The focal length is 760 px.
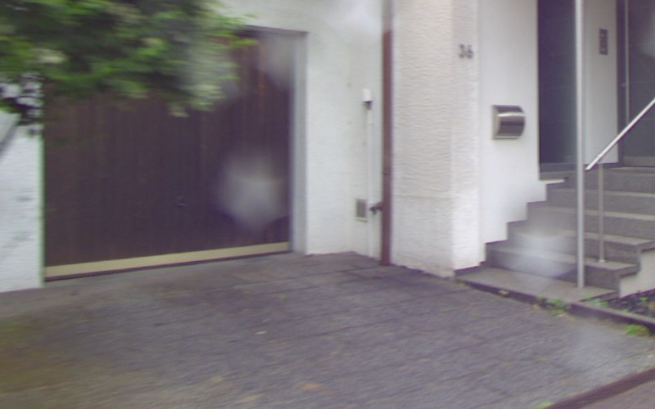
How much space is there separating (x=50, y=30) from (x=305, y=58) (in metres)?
5.50

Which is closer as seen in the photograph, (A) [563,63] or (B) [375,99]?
(B) [375,99]

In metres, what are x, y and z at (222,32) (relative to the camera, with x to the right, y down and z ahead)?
(-1.06, -1.69, 7.89)

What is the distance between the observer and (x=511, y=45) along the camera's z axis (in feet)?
24.8

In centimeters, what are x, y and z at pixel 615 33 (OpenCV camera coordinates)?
(339, -192, 844)

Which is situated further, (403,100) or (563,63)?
(563,63)

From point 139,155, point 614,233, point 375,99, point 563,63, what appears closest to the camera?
point 614,233

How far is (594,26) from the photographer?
27.0 feet

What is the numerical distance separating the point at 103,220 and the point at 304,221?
2.03 metres

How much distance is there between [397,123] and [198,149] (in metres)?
1.99

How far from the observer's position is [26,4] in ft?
8.82

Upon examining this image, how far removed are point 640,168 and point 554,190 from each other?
92cm

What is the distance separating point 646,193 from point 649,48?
6.87 feet

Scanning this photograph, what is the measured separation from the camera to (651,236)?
6.57 m

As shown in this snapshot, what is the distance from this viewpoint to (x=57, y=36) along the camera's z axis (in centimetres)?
285

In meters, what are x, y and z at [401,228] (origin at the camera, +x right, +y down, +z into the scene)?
(0.77, 0.23, 7.74)

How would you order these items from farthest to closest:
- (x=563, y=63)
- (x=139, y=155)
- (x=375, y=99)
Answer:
(x=563, y=63)
(x=375, y=99)
(x=139, y=155)

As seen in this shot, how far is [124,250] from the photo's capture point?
749cm

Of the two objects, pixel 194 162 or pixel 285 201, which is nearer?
pixel 194 162

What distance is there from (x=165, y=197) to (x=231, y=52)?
1.56 meters

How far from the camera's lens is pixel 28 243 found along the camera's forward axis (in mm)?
6842

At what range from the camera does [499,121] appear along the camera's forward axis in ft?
24.4

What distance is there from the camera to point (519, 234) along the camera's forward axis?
24.8ft
